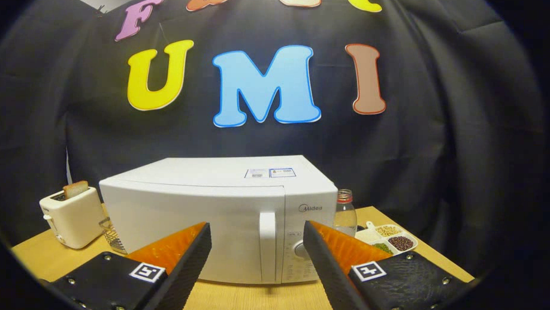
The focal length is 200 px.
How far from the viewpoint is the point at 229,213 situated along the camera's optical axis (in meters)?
0.241

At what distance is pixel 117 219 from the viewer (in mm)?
242

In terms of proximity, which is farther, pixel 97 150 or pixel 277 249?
pixel 97 150

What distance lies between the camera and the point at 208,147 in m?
0.639

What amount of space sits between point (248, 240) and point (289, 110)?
1.546 ft

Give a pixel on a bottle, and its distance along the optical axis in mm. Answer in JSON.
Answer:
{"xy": [345, 213], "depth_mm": 290}

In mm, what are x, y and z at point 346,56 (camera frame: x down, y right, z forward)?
(-391, 258, 572)

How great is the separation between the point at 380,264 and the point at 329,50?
0.703 m

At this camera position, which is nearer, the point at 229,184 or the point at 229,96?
the point at 229,184

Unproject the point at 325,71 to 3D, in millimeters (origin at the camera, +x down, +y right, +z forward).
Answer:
(-313, 173, 582)

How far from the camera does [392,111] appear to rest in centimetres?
60.0

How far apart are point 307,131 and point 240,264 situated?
48.2 centimetres

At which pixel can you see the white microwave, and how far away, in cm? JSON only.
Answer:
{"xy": [207, 211], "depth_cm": 24.0}

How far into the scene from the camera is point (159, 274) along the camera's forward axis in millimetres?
63

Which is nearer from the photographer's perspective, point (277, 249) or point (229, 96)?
point (277, 249)

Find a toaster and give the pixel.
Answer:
[70,217]

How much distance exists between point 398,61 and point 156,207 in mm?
885

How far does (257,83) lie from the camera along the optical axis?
0.595m

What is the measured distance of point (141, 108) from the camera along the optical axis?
0.606 m

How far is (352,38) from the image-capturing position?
22.06 inches
